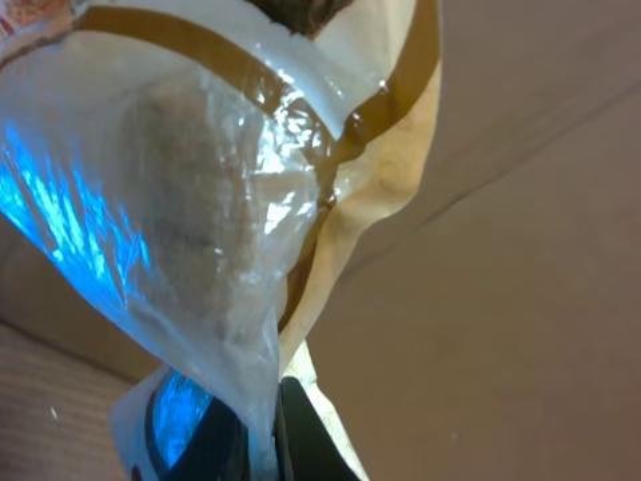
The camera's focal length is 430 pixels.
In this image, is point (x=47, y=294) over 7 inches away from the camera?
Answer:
yes
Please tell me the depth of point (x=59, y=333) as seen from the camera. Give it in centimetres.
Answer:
26.9 centimetres
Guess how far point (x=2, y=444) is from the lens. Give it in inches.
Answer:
8.6 inches
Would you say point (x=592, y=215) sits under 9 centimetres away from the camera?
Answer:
no
